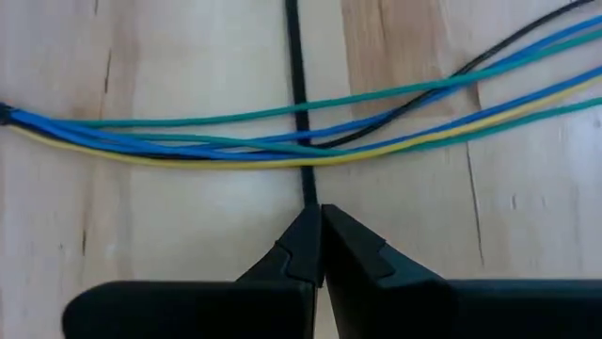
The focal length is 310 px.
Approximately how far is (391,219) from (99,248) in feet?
0.35

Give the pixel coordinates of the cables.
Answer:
(281, 141)

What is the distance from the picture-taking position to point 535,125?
104 mm

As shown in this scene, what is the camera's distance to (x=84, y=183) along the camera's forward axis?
11.2cm

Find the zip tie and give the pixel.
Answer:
[298, 85]

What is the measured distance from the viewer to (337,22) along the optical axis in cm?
11.0

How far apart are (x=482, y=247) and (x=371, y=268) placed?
0.06 m

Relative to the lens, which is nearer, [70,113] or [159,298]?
[159,298]

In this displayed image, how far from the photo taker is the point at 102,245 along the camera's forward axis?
110 mm

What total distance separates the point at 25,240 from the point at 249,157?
0.09 metres

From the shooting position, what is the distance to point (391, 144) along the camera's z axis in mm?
106

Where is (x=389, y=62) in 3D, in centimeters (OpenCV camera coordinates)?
(3.2, -3.8, 10.8)

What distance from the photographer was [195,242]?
0.11 m

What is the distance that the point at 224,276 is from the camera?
10.8 centimetres

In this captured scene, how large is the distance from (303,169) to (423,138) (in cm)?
4.3

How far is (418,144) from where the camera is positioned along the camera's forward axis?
4.16 inches

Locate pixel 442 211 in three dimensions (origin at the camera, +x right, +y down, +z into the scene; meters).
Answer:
(0.049, 0.014, 0.104)

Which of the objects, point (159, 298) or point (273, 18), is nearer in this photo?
point (159, 298)
